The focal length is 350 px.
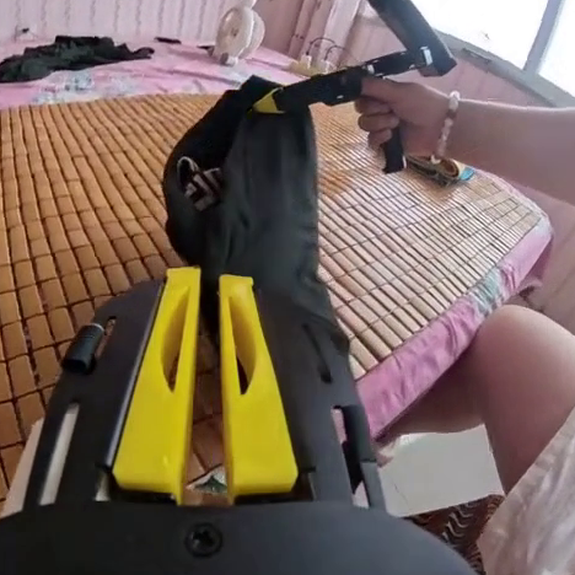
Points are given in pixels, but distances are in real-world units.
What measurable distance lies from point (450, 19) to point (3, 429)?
8.812ft

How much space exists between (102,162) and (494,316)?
74.4 cm

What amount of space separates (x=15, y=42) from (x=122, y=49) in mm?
719

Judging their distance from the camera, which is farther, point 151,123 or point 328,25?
point 328,25

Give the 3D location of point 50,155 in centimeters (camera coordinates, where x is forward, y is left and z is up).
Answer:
(49.1, 41.6, 23.8)

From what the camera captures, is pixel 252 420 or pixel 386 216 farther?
pixel 386 216

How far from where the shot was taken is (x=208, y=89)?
98.6 centimetres

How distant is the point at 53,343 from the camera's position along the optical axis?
28.2 cm

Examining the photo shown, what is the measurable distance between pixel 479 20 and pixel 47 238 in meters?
2.494

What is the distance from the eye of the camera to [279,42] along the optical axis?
85.11 inches

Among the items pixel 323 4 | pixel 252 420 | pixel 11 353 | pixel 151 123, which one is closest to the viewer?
pixel 252 420

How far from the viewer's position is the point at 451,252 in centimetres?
65.7

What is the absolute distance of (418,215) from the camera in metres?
0.720

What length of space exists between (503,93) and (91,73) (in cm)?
199.6

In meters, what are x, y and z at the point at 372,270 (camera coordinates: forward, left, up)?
(0.529, -0.132, 0.024)

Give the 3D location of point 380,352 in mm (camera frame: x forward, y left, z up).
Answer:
(412, -113, -77)

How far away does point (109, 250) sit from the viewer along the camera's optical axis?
0.386 metres

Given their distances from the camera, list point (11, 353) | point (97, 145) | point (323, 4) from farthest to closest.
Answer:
point (323, 4)
point (97, 145)
point (11, 353)

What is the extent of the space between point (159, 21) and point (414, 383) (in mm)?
2226

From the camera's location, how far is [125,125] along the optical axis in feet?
2.138

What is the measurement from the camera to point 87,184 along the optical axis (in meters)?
0.465

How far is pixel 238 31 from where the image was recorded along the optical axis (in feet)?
4.081

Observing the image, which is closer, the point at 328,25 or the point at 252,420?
the point at 252,420
